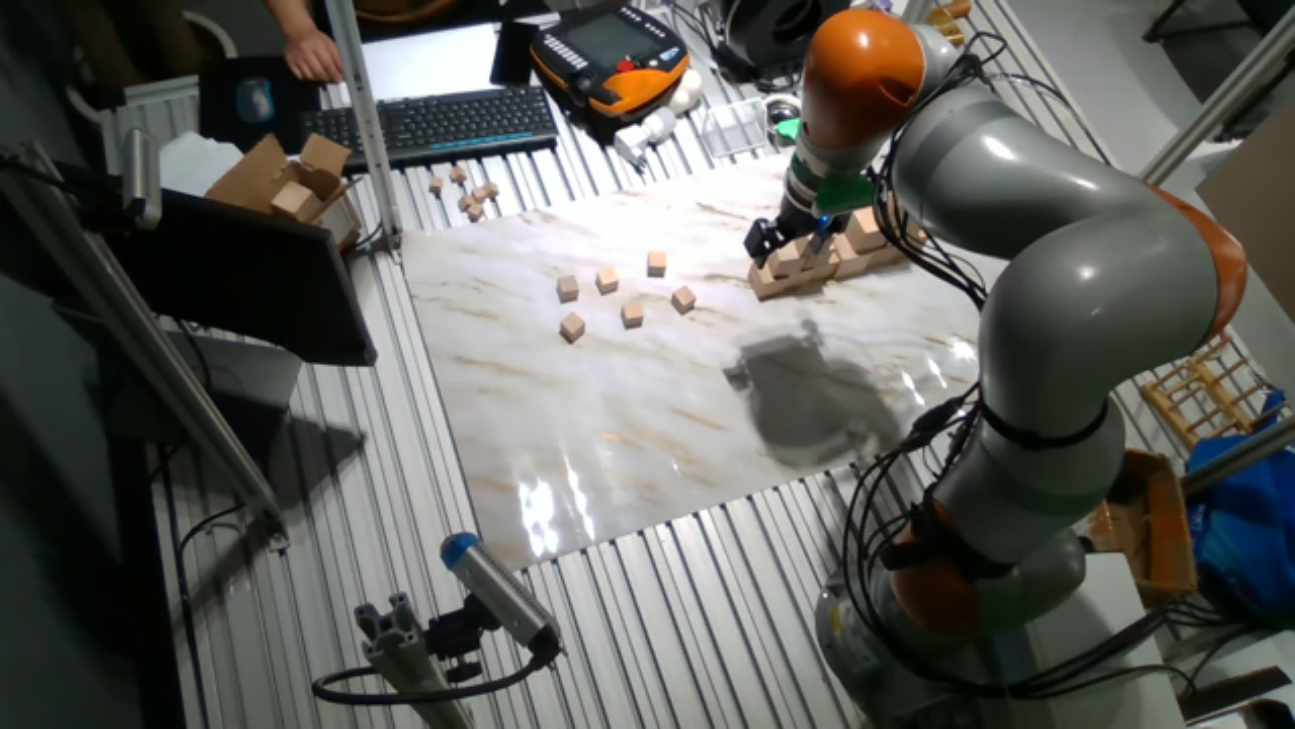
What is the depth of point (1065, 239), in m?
0.731
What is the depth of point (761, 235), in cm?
123.6
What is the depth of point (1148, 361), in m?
0.720
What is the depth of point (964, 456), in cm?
92.2
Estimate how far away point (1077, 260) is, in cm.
71.0
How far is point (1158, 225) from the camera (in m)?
0.721
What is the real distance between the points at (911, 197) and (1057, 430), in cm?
26.1
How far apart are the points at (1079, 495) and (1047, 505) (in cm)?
2.9
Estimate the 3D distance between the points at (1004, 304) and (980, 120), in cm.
20.6
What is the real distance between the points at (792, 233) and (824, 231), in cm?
5.4
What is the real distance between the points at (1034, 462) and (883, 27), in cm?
46.7
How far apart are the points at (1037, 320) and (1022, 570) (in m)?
0.323
